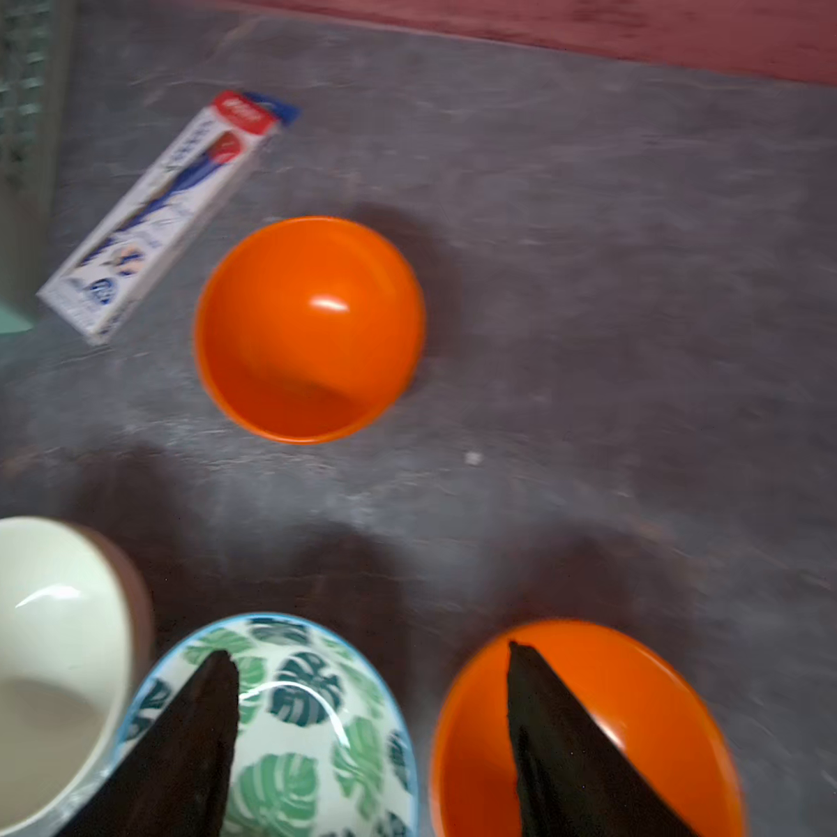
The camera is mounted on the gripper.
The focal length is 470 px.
Input: Before grasping the glossy orange bowl located at 310,315, does the gripper need to go left?
Output: Yes.
Input: How far is the leaf bowl located at 323,757 from the end effector fingertips?
Output: 166 mm.
Input: whats the distance gripper tips -> the cream bowl located at 7,664
Output: 227 mm.
Input: How far ahead along the tool axis is the glossy orange bowl located at 310,315 from the TCP?
Output: 205 mm.
